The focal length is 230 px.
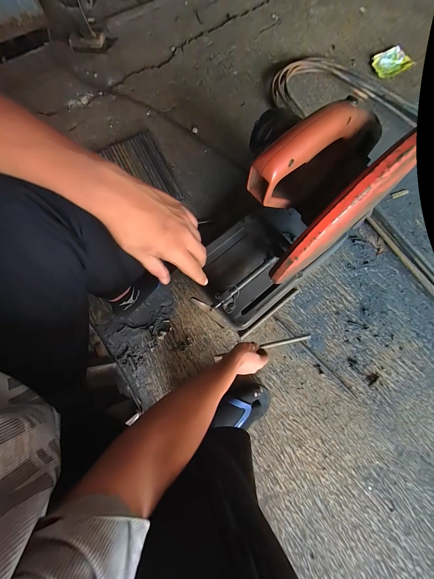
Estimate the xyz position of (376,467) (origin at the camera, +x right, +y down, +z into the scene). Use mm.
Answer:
(416, 465, 596)

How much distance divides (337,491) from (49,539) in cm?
68.4

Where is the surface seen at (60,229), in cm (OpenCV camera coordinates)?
(-20.5, -7.8, 29.9)

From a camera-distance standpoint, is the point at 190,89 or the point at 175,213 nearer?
the point at 175,213

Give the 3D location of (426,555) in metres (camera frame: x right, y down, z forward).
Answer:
(0.503, 0.640, 0.549)

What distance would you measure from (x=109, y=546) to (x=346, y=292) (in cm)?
74.7

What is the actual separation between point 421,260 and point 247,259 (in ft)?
1.792

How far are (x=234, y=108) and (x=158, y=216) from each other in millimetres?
879

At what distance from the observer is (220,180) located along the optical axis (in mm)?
777

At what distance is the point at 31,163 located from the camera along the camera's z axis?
0.210 m

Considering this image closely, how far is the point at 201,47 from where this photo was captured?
36.29 inches

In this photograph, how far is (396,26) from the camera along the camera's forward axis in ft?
3.114

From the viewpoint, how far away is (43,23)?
2.920 ft

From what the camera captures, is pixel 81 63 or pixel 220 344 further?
pixel 81 63

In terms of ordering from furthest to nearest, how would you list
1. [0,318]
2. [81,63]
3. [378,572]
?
1. [81,63]
2. [378,572]
3. [0,318]

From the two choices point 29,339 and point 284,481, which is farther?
point 284,481

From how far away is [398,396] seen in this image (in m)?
0.635

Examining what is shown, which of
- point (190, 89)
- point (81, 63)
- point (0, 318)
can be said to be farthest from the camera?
point (81, 63)

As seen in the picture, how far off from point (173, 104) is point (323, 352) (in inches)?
40.73

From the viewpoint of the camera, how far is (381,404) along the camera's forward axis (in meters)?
0.632

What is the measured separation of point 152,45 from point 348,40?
0.798m

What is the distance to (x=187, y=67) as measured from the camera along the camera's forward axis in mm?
916

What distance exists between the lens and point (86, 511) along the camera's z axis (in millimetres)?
194
